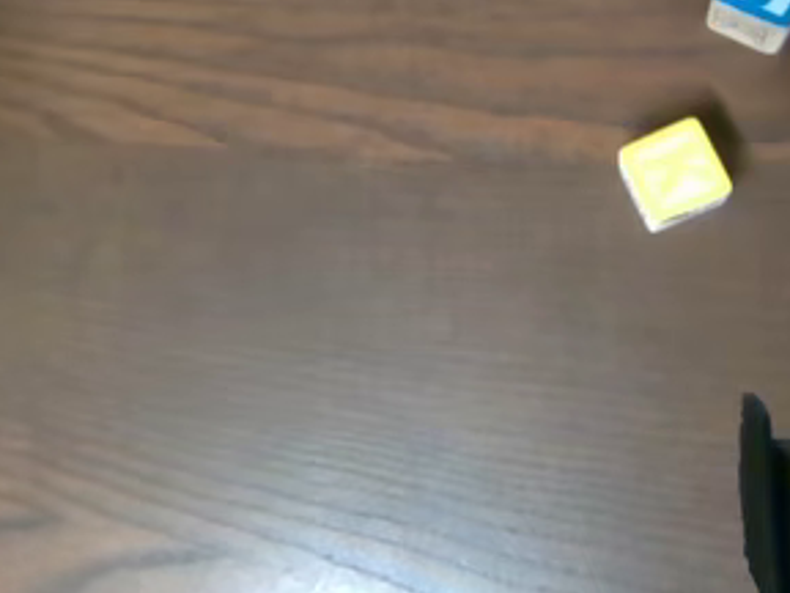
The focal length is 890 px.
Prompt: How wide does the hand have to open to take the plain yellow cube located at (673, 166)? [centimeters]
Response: 3.2

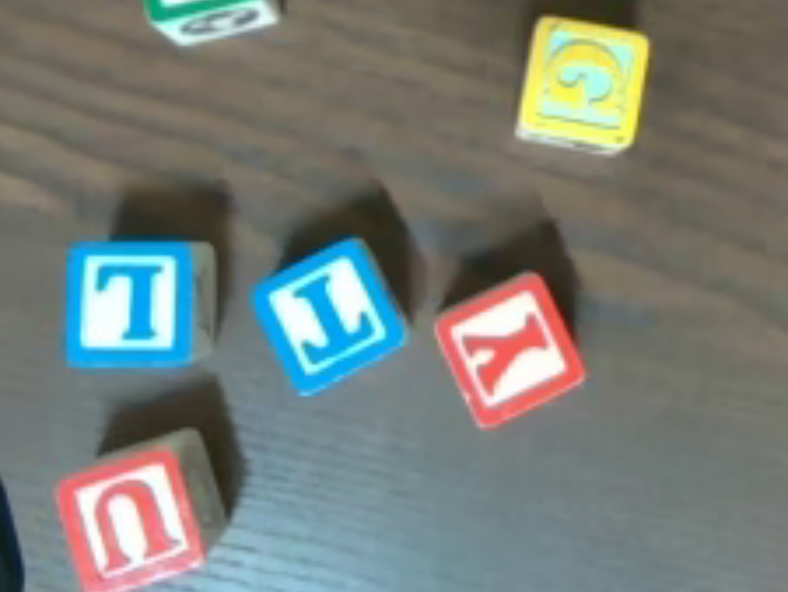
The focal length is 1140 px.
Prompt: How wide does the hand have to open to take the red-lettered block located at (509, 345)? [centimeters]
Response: 2.9

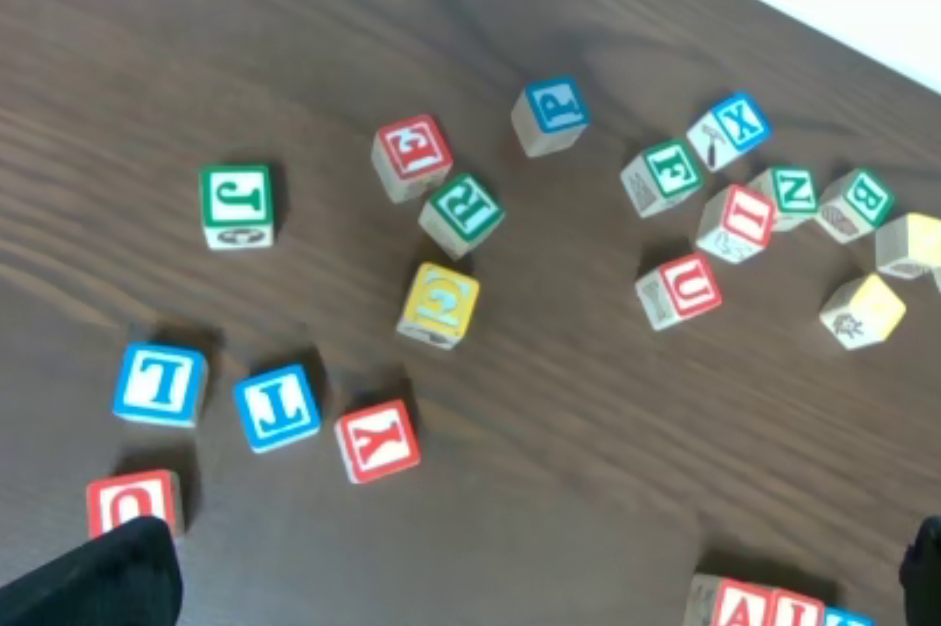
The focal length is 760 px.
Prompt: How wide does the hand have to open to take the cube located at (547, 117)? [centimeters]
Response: 3.9

